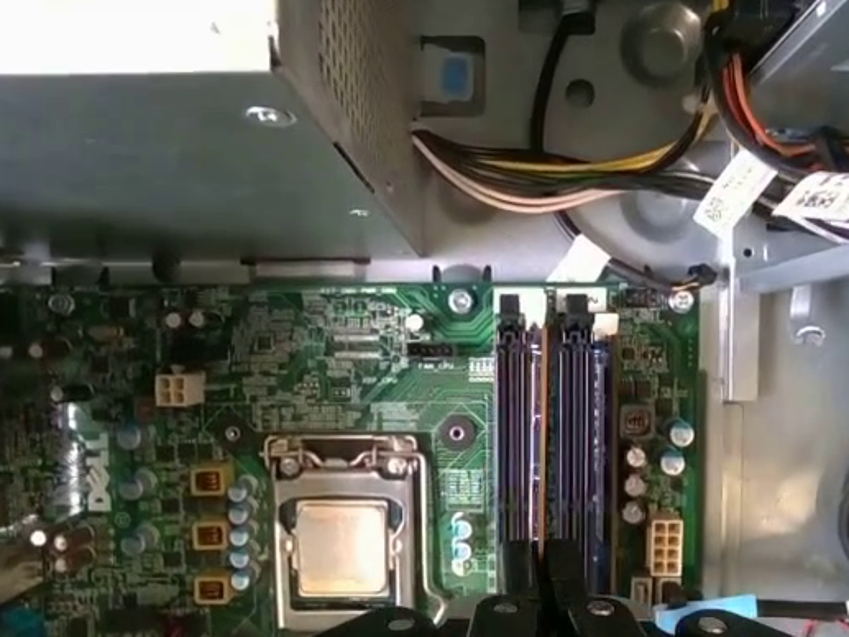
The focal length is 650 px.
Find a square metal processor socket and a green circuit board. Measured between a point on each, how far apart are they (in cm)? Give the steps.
Square metal processor socket: pixel (342, 554), depth ≈ 21.4 cm
Green circuit board: pixel (294, 357), depth ≈ 21.4 cm
Offset in the image plane ≈ 6.7 cm
Depth offset = 21.4 − 21.4 = 0.0 cm
Total distance = √(offset in the image plane² + depth offset²) = √(6.7² + 0.0²) = 6.7 cm
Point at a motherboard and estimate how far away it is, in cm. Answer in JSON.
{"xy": [217, 472], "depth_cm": 21.4}
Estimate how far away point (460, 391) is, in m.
0.21
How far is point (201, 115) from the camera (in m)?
0.08
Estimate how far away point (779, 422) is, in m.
0.23
